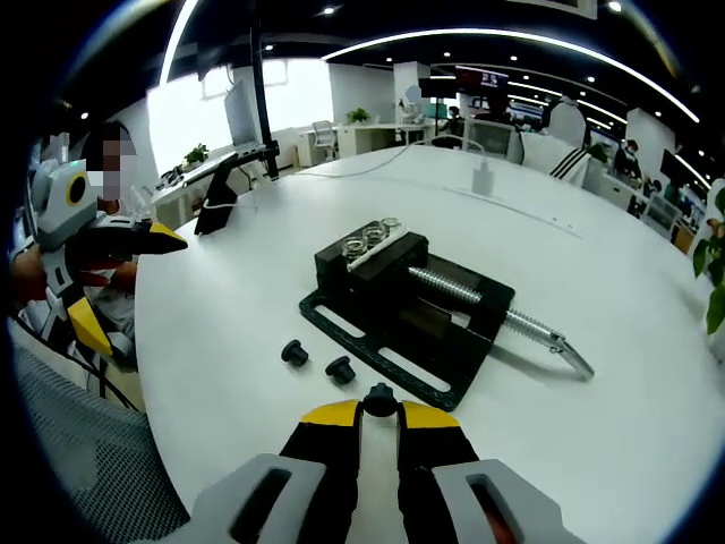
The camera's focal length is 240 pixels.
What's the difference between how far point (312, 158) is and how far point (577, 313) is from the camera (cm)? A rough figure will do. 384
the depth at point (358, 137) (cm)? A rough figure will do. 333
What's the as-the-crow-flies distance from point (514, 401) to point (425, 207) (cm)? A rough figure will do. 32
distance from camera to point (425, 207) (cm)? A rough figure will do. 37
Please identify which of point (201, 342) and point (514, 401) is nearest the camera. point (514, 401)
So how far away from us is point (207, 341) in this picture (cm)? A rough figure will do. 18
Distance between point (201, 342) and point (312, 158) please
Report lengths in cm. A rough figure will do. 472
